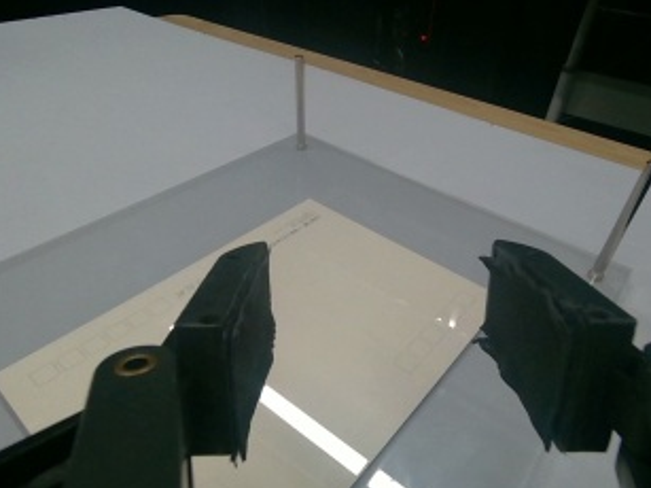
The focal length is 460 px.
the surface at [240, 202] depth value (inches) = 11.4
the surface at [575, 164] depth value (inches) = 14.0
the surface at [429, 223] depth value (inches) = 11.1
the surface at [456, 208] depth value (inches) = 11.6
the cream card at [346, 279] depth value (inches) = 9.4
